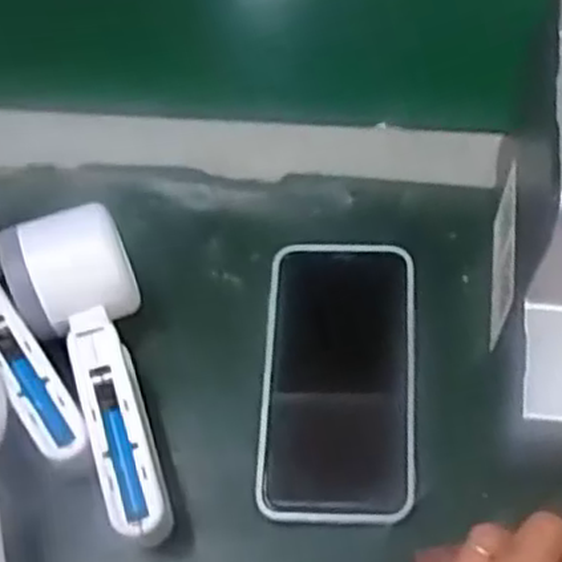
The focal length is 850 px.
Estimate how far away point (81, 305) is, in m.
0.37
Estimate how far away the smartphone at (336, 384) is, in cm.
42.6
